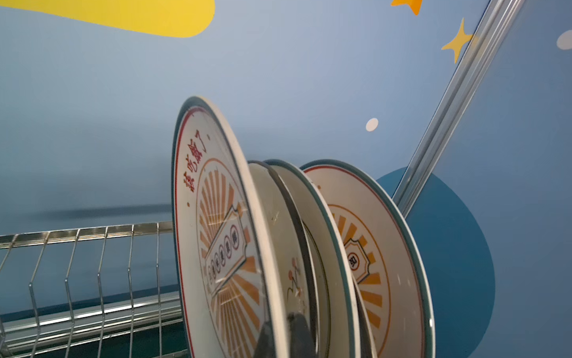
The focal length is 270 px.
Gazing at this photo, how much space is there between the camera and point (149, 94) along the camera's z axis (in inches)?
13.07

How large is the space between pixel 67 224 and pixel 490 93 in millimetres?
710

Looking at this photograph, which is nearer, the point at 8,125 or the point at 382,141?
the point at 8,125

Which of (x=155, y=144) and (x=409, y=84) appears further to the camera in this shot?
(x=409, y=84)

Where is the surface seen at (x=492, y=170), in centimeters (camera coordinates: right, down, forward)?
(36.1, -1.3, 48.6)

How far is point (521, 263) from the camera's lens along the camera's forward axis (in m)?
0.451

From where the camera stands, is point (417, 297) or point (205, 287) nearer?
point (417, 297)

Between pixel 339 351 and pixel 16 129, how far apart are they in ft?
1.306

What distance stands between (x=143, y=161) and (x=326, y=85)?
0.295 m

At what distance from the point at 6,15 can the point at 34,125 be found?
0.105 meters

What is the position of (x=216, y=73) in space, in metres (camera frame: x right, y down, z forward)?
(-0.093, -0.129, 0.352)

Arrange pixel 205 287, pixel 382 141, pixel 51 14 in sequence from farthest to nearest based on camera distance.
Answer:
1. pixel 382 141
2. pixel 51 14
3. pixel 205 287

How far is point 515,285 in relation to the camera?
0.459m

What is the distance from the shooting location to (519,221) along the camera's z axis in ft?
1.487

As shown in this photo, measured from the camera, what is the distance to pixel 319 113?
448 mm

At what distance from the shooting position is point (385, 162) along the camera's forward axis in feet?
1.887

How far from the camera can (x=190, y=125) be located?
17.5 cm

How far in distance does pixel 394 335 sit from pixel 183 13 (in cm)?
35.3

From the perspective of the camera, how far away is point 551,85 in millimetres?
419

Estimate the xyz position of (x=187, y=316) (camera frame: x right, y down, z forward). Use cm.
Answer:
(-8.4, 10.8, 21.7)

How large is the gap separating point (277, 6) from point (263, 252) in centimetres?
33.9

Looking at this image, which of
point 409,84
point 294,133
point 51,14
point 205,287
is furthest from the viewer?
point 409,84

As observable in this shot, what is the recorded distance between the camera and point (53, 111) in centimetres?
30.0
